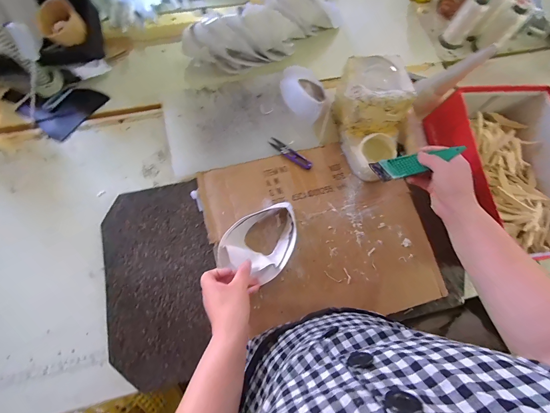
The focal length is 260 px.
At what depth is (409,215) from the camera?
0.510 meters

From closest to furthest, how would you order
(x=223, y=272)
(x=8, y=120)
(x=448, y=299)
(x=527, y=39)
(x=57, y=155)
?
(x=223, y=272), (x=448, y=299), (x=57, y=155), (x=8, y=120), (x=527, y=39)

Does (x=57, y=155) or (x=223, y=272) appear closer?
(x=223, y=272)

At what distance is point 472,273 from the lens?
36.6 cm

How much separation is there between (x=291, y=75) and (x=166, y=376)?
2.059 feet

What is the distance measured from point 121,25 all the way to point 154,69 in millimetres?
102

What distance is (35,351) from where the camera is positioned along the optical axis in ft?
1.488

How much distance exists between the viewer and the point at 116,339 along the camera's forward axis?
0.434 m

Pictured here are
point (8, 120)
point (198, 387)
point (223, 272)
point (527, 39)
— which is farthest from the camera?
point (527, 39)

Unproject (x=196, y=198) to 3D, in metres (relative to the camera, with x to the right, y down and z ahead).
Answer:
(-0.149, -0.015, 0.503)

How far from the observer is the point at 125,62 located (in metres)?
0.613

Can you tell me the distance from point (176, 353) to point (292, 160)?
39.9cm

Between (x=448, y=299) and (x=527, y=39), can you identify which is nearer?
(x=448, y=299)

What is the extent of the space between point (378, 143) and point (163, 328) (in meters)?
0.531

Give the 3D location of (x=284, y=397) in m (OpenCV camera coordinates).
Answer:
(0.009, 0.167, 0.231)

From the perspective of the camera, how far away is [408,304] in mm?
474

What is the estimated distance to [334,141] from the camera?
0.554m

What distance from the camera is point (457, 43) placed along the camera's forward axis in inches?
25.89

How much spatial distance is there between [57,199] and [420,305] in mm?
723

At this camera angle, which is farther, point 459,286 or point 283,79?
point 283,79

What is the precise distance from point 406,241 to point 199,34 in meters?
0.578

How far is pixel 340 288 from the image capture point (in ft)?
1.534

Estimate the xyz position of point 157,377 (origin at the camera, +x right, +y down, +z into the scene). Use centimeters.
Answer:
(-19.0, 27.6, 42.5)
